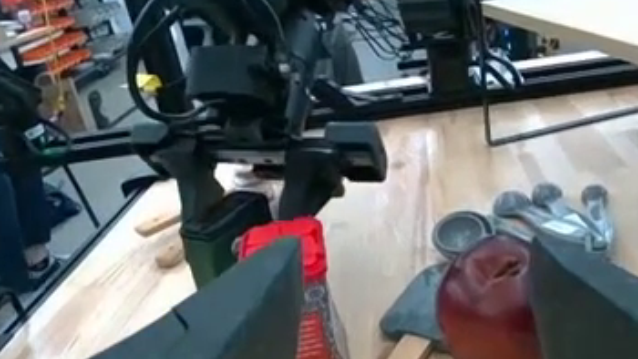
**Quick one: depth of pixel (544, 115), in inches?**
25.8in, roughly.

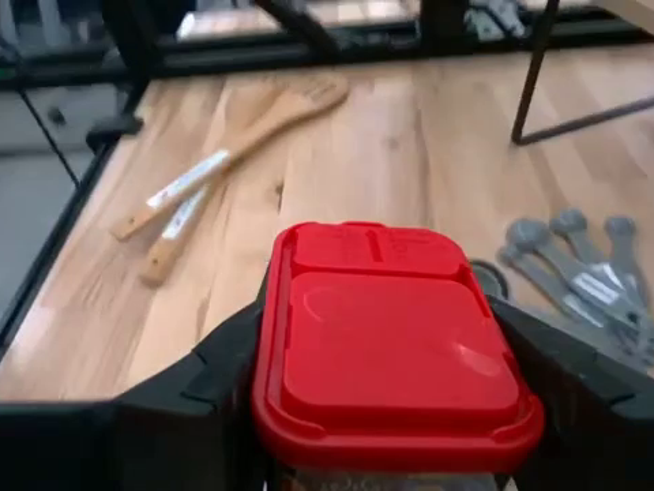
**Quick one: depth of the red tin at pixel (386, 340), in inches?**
3.0in, roughly.

